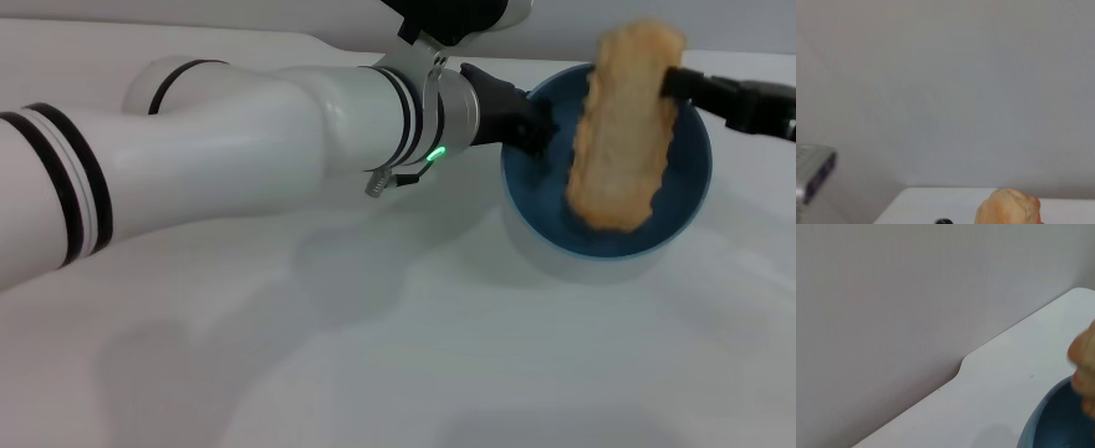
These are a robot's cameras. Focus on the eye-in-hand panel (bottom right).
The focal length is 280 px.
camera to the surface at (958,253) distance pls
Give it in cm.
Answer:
Approx. 34.8 centimetres.
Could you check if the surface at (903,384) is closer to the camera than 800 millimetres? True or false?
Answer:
True.
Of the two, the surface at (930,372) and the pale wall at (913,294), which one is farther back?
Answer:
The surface at (930,372).
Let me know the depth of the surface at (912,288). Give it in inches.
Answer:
Approx. 12.6 inches.
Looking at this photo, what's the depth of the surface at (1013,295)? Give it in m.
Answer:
Approx. 0.483 metres.
